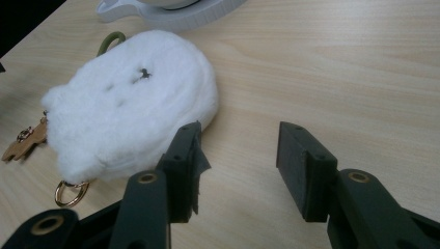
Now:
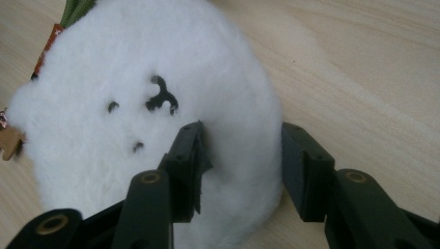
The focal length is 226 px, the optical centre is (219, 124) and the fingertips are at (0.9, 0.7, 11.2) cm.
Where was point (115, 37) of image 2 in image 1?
[122, 57]
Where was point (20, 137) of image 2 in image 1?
[36, 140]
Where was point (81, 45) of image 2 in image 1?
[100, 62]
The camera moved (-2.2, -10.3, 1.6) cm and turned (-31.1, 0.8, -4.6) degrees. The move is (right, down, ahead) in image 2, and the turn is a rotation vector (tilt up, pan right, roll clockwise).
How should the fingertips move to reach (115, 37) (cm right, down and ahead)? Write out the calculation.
In image 1: (122, 57)
Lens distortion: small
Corrected for the turn = (122, 57) rotated by (31.1, -0.8, 4.6) degrees = (89, -139)
Shift in y = -139 - 37 = -176 px
Pixels from centre = -139 - 124 = -263 px
Depth = (focal length × move down - pixels from centre × move ahead) / shift = (226 × (-10.3) - (-263) × 1.6) / (-176) = (-2327.8 - (-420.8)) / (-176) = -1907 / (-176) = 10.8 cm
Right of the camera = (x - centre x) × depth / focal length = (115 - 219) × 10.8 / 226 = -5.0 cm
Down from the camera = (y - centre y) × depth / focal length = (37 - 124) × 10.8 / 226 = -4.2 cm
From the fingertips = (right, down, depth) - fingertips = (-5.0, -4.2, 10.8) - (0.9, 0.7, 11.2) = (-5.9, -4.9, -0.4) cm
Is that point where the fingertips would close? no
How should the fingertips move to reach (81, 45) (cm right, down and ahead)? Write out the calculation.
In image 1: (100, 62)
Lens distortion: small
Corrected for the turn = (100, 62) rotated by (31.1, -0.8, 4.6) degrees = (58, -132)
Shift in y = -132 - 45 = -177 px
Pixels from centre = -132 - 124 = -256 px
Depth = (focal length × move down - pixels from centre × move ahead) / shift = (226 × (-10.3) - (-256) × 1.6) / (-177) = (-2327.8 - (-409.6)) / (-177) = -1918.2 / (-177) = 10.8 cm
Right of the camera = (x - centre x) × depth / focal length = (81 - 219) × 10.8 / 226 = -6.6 cm
Down from the camera = (y - centre y) × depth / focal length = (45 - 124) × 10.8 / 226 = -3.8 cm
From the fingertips = (right, down, depth) - fingertips = (-6.6, -3.8, 10.8) - (0.9, 0.7, 11.2) = (-7.5, -4.5, -0.4) cm
Is that point where the fingertips would close? no
